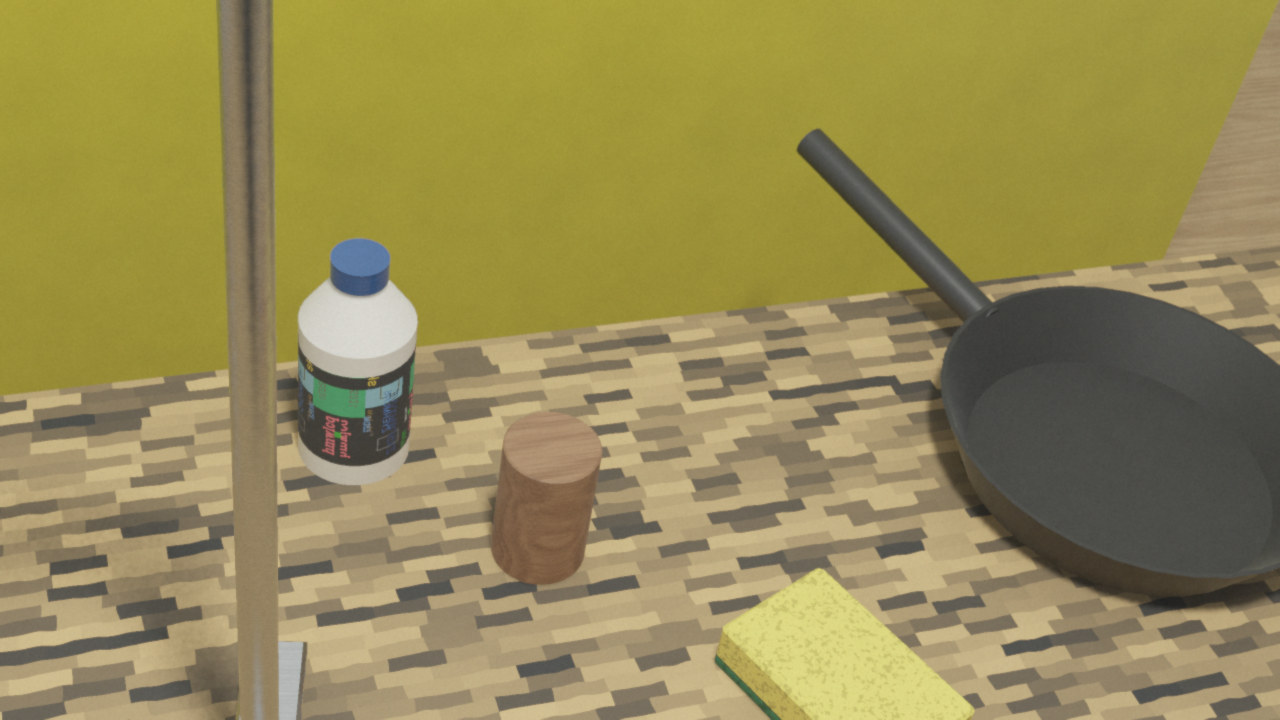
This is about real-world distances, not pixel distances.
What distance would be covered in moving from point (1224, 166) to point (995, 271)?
4.675 feet

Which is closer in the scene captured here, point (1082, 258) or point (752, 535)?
point (752, 535)

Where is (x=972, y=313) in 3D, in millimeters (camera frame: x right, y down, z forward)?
(206, -29, 1050)

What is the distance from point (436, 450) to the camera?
3.136ft

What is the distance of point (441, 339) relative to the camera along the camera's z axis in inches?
53.75

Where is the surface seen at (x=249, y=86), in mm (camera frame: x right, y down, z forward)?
(-118, -83, 512)

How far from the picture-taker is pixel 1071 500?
0.991 m

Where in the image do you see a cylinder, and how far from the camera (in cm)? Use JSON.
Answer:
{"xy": [545, 497], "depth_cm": 84.8}

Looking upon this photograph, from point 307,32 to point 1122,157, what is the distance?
730 mm

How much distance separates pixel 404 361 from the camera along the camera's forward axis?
2.907 ft

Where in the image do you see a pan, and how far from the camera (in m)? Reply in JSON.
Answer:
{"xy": [1100, 418], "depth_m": 1.048}

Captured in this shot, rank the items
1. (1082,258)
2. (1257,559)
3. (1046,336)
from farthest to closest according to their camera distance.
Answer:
1. (1082,258)
2. (1046,336)
3. (1257,559)

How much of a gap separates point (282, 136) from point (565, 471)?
0.451 meters

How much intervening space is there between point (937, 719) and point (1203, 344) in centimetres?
36.9

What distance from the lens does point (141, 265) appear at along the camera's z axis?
48.05 inches

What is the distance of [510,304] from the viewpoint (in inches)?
53.67

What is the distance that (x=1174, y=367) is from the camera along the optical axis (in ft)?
3.537

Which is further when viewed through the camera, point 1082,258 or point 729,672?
point 1082,258

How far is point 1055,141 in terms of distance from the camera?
56.53 inches
